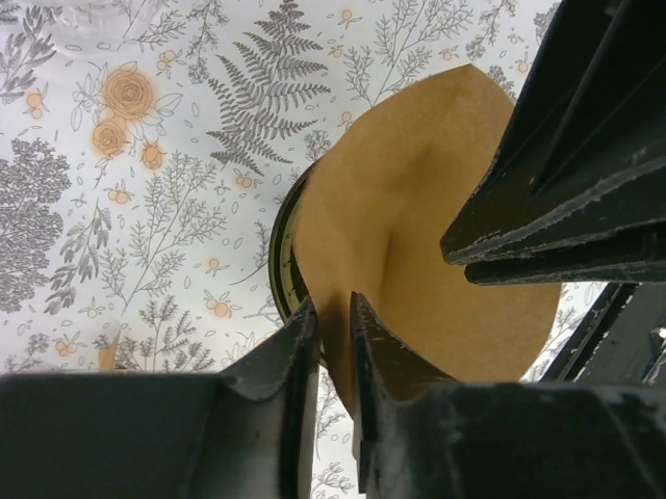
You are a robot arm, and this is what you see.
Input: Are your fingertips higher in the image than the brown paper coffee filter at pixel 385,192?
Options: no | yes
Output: no
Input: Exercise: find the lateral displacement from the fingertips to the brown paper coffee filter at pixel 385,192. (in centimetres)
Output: Right by 2.0 centimetres.
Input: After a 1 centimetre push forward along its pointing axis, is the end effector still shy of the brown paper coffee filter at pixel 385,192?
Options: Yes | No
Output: Yes
